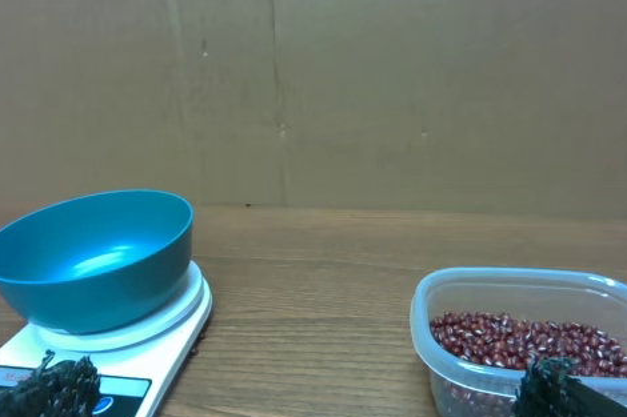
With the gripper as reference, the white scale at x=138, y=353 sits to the left.
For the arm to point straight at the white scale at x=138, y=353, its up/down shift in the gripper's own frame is 0.163 m down.
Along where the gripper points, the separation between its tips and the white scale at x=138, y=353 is 0.196 m.
